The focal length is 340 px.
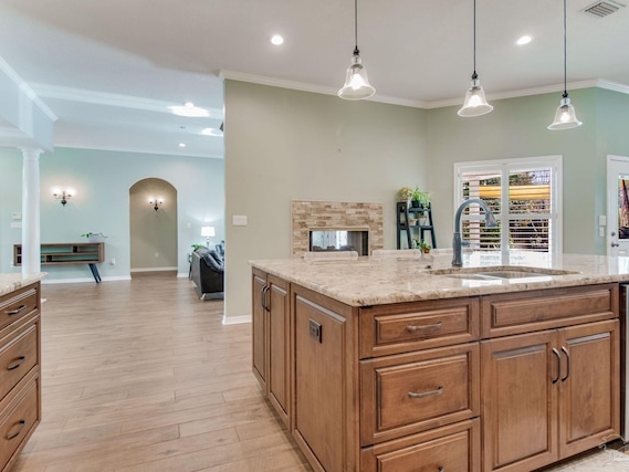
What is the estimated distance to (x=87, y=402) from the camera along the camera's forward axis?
227 centimetres

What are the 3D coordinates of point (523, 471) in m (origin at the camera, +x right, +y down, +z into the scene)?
(0.88, 0.99, 1.47)

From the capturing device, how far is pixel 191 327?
404 centimetres

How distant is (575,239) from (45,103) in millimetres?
7707

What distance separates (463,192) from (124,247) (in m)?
7.19

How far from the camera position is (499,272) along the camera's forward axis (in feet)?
6.77

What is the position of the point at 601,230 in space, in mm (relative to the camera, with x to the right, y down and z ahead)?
(3777, -73, 4619)

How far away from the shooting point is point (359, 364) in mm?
1165

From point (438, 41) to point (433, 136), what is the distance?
193cm

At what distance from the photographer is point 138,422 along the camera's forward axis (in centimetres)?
205

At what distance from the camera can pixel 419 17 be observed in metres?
3.16

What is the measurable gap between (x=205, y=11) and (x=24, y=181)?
4.24 meters

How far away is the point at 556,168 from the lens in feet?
15.6

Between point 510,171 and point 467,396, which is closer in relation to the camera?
point 467,396

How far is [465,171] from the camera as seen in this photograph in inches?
207

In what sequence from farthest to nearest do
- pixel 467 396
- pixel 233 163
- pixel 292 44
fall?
1. pixel 233 163
2. pixel 292 44
3. pixel 467 396

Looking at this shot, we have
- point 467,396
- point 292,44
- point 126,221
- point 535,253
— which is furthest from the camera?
point 126,221

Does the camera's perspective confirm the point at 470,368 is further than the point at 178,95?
No

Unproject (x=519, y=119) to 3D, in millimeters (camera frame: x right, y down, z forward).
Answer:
(2874, -1634, 4915)

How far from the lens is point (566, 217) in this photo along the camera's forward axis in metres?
4.72

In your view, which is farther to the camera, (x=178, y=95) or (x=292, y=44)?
(x=178, y=95)

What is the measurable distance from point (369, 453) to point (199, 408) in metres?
1.45

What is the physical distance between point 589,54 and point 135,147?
26.6 ft
